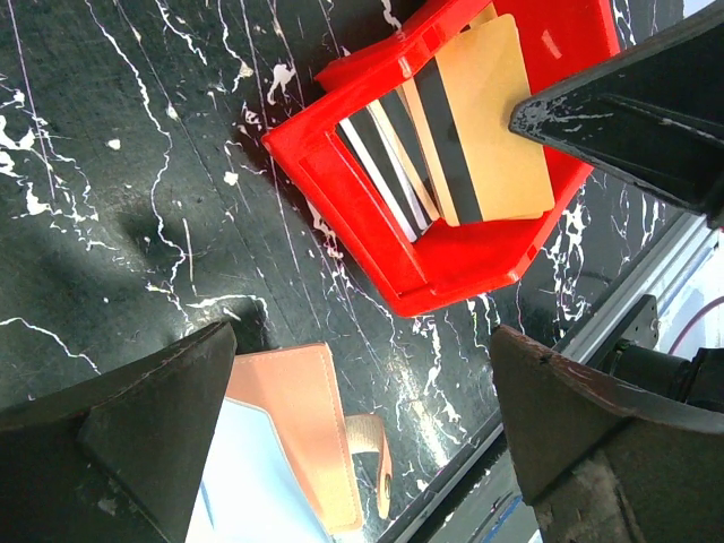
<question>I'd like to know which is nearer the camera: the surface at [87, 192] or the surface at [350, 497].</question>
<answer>surface at [87, 192]</answer>
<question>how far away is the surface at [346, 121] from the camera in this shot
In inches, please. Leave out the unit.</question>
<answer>8.4</answer>
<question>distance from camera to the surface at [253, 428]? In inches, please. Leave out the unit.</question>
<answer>6.5</answer>
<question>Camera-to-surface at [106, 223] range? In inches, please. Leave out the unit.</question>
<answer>7.0</answer>
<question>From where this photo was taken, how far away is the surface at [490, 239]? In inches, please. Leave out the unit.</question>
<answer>9.2</answer>
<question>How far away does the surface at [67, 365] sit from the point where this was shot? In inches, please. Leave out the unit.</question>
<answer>7.0</answer>
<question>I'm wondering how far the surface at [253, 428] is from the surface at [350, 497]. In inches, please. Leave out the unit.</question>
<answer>3.3</answer>
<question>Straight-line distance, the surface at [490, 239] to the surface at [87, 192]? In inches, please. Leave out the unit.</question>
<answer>7.3</answer>
